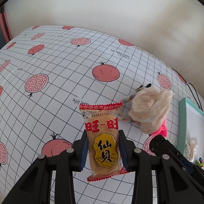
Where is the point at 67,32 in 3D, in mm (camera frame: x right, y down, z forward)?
(-154, -316, 328)

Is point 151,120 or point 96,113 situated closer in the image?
point 96,113

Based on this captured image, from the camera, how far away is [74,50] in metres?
0.269

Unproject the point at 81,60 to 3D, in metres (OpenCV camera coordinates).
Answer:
(-0.059, -0.119, 0.251)

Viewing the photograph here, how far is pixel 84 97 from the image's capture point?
0.664 feet

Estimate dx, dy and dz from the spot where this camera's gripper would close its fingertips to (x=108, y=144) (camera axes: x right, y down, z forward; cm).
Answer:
(0.6, 0.4, -3.0)

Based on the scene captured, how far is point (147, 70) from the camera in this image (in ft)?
0.899

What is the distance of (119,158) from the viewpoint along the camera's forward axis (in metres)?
0.095

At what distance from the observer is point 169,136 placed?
0.623ft

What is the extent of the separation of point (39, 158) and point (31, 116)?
146 mm

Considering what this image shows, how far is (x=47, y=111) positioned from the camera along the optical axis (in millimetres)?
177

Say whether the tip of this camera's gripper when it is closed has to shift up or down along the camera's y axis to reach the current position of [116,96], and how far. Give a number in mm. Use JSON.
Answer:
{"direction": "up", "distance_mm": 57}

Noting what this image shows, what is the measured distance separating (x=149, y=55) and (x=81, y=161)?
1.325 feet

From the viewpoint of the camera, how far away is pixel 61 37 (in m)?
0.302

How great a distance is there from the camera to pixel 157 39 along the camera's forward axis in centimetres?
31.0

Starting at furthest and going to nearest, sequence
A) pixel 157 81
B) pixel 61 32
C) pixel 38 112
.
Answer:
1. pixel 61 32
2. pixel 157 81
3. pixel 38 112

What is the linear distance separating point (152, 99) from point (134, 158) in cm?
11.6

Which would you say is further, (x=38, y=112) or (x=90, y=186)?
(x=38, y=112)

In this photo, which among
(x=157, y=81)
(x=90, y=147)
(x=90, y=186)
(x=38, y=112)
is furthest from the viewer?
(x=157, y=81)

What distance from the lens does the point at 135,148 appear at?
0.254 feet

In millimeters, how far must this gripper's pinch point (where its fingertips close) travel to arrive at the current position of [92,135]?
29

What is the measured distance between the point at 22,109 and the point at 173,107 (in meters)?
0.404

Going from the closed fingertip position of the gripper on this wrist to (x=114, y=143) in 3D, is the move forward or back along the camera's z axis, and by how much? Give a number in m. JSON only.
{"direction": "back", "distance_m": 0.029}

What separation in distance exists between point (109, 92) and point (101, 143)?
0.136 meters

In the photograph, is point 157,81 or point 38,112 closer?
point 38,112

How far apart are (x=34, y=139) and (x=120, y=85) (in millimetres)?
227

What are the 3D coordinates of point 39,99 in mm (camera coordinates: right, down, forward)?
(-142, -8, 185)
